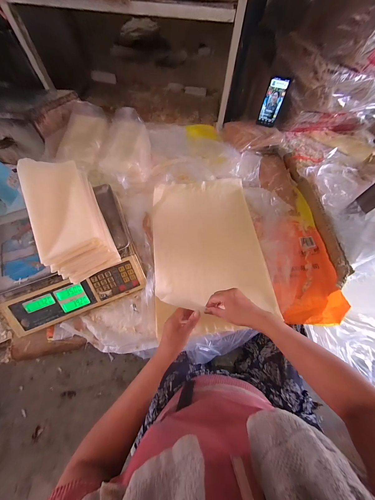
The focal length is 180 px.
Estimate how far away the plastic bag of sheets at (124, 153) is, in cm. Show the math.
Opposite edges: (124, 107), (125, 190)
Actual size parallel to the image plane: about 29.1 cm
Size in the image = sqrt((125 - 124)^2 + (190 - 107)^2) = 83 px
Distance from the camera = focal length * actual size / size in the image = 180 * 29.1 / 83 = 63.1 cm
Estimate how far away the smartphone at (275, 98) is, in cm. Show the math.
Opposite edges: (282, 77), (263, 126)
Actual size parallel to the image plane: about 21.2 cm
Size in the image = sqrt((282 - 263)^2 + (126 - 77)^2) = 53 px
Distance from the camera = focal length * actual size / size in the image = 180 * 21.2 / 53 = 72.0 cm
